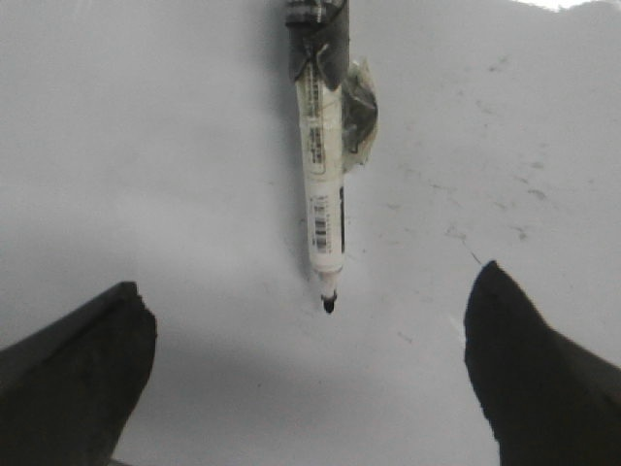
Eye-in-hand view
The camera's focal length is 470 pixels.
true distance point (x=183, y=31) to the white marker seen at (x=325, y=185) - 8.4 cm
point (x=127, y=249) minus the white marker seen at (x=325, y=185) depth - 6.1 cm
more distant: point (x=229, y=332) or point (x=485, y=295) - Point (x=229, y=332)
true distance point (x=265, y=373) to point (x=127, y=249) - 9.5 cm
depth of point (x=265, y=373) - 25.1 cm
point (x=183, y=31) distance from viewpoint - 18.9 cm
